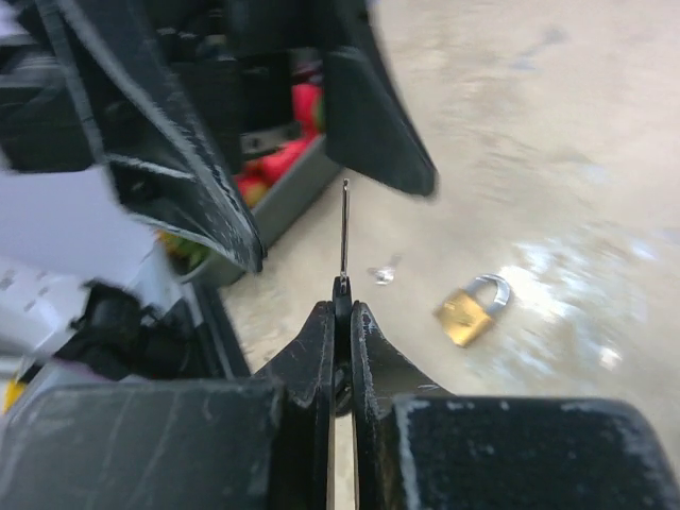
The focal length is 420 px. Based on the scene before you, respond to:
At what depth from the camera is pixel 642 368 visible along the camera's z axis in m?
0.24

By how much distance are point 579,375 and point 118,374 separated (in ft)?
1.44

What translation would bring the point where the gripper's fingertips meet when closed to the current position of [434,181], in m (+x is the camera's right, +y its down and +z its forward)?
(0.035, -0.049, 0.013)

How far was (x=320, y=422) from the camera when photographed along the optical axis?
0.06 metres

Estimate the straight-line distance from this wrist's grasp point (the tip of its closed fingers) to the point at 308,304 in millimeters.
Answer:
295

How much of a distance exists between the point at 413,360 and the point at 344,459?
0.10 metres

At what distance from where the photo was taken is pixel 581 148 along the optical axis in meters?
0.33

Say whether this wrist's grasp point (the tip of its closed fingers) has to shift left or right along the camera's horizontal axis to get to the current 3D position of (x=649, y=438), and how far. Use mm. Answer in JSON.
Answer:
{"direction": "right", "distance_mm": 24}

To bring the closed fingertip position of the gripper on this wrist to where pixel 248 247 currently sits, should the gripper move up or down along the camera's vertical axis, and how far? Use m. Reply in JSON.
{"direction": "up", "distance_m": 0.022}

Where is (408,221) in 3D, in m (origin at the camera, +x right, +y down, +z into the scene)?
(0.058, -0.039, 0.407)

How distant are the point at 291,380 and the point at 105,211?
71.0cm

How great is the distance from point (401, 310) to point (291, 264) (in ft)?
0.56

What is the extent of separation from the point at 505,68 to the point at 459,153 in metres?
0.10

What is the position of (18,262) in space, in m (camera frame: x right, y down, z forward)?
(-0.312, 0.001, 0.391)

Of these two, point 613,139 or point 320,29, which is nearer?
point 320,29

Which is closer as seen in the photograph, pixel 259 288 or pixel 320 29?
pixel 320 29

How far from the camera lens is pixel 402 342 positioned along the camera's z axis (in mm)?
351

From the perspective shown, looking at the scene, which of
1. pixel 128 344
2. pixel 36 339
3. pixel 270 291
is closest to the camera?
pixel 36 339

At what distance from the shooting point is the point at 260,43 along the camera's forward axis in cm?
17.6

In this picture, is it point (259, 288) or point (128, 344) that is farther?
point (259, 288)

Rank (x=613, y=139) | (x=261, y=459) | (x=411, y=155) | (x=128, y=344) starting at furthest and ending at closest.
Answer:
(x=128, y=344) > (x=613, y=139) > (x=411, y=155) > (x=261, y=459)

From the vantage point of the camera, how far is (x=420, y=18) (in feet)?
1.83

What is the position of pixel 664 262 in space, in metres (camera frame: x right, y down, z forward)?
(0.199, 0.001, 0.260)

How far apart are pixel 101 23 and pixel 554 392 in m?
0.29

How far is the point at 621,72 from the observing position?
1.107 feet

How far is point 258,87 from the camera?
0.643 feet

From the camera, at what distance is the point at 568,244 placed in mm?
302
